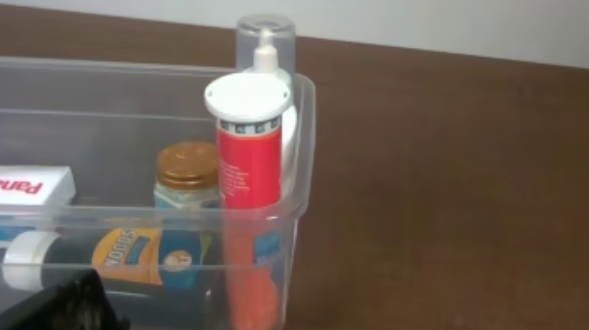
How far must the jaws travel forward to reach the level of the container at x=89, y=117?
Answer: About 22.4 centimetres.
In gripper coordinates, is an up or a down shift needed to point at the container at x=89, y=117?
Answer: Down.
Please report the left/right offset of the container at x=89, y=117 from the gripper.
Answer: 17.2 centimetres left.
